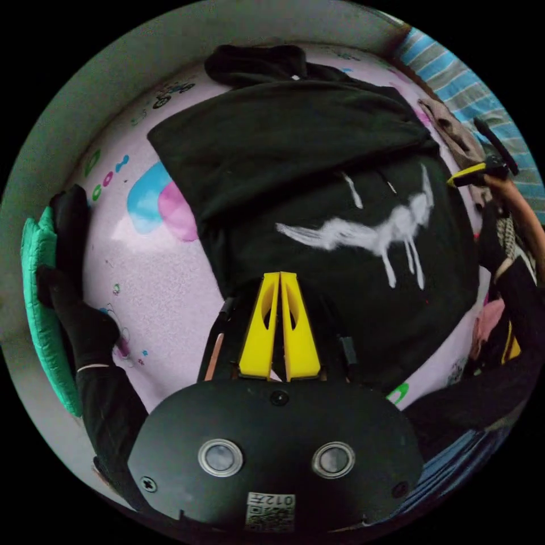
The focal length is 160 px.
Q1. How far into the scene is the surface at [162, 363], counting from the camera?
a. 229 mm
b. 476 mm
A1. a. 229 mm

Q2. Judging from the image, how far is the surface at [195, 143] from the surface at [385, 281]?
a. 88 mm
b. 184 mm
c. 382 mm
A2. c. 382 mm

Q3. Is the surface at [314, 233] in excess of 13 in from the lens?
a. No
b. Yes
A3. a. No

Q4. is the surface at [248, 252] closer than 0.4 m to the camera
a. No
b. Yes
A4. b. Yes

